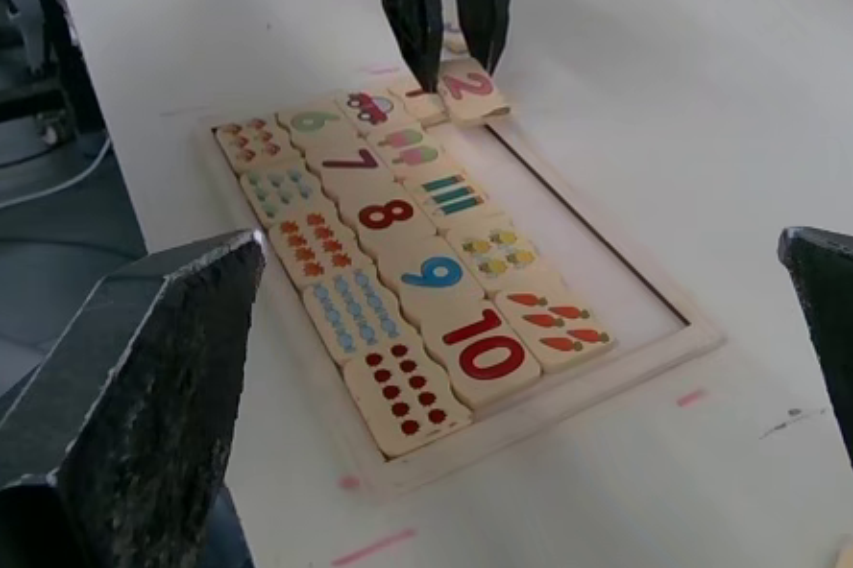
The tile @ (398,384) width? In cm, please.
Approx. 2.8 cm.
What's the camera's distance to the tile @ (398,384)? In cm, please.
Approx. 22.5 cm.
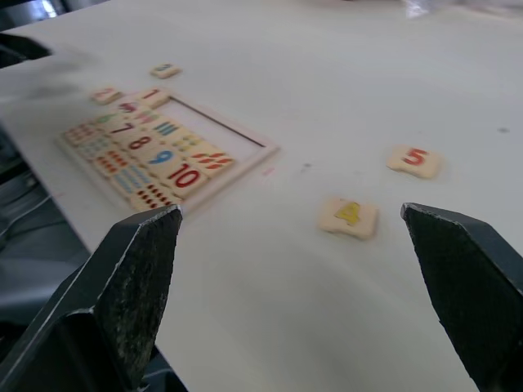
What's the camera's distance to the tile @ (422,163)? In cm, please.
Approx. 23.5 cm.
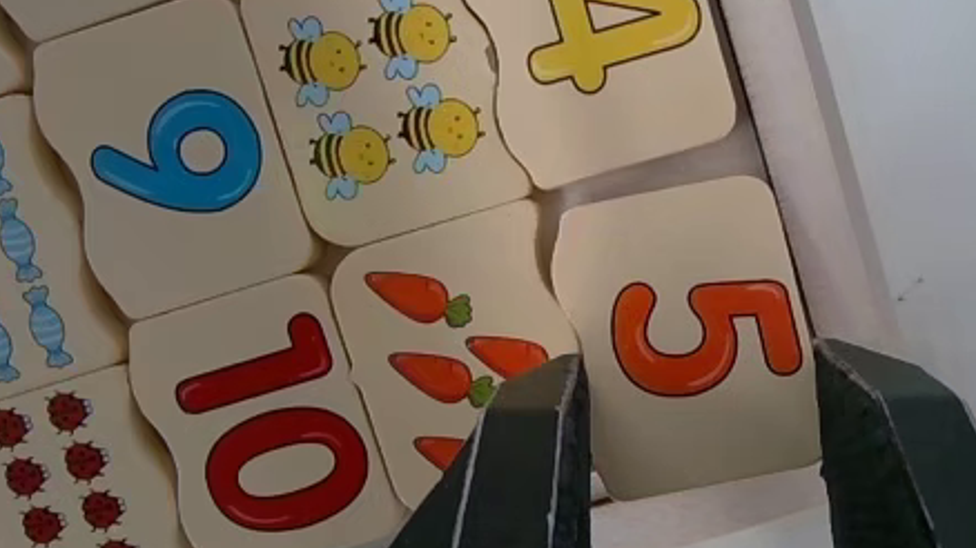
What's the camera's distance to the tile @ (674,281)? In cm, please.
Approx. 10.0 cm.
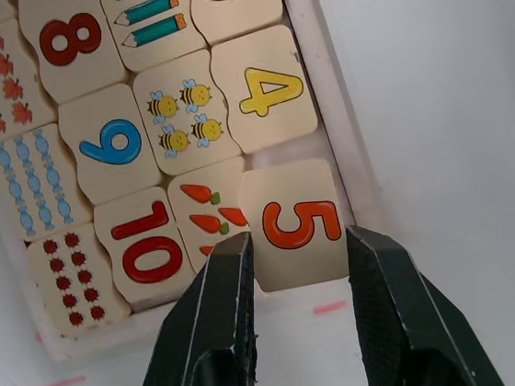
What's the camera's distance to the tile @ (257,73)? In cm, please.
Approx. 11.4 cm.
